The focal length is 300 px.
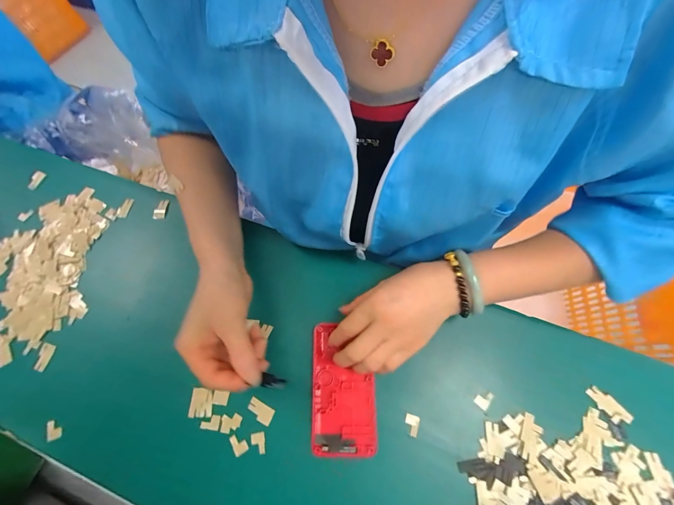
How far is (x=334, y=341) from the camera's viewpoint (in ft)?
1.00

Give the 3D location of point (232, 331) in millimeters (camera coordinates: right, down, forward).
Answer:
(-90, 68, 258)

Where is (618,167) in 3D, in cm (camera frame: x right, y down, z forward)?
(18.8, -5.7, 20.1)

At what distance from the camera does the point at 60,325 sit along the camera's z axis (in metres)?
0.35

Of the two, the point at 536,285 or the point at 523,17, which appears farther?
the point at 536,285

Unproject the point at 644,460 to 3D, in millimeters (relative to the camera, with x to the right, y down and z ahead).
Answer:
(281, 190, 275)

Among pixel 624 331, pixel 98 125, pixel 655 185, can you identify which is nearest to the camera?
pixel 655 185

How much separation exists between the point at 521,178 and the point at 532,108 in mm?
48

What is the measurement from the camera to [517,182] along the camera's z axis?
0.713 ft

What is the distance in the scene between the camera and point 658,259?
0.25m

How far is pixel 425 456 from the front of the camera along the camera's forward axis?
456 mm

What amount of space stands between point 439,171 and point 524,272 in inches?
5.70

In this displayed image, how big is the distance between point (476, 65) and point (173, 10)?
7.61 inches

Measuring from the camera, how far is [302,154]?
0.776ft

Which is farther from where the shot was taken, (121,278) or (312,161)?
(121,278)

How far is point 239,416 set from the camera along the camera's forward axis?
30.5 centimetres

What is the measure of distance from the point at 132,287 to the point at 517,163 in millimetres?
454

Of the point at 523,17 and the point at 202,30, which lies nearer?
the point at 523,17

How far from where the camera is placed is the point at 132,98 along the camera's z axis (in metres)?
0.66

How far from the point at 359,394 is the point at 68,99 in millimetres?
921

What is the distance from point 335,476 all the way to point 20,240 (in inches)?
21.34

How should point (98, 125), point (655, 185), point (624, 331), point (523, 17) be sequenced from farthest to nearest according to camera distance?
1. point (624, 331)
2. point (98, 125)
3. point (655, 185)
4. point (523, 17)

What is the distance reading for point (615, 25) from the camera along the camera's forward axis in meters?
0.15
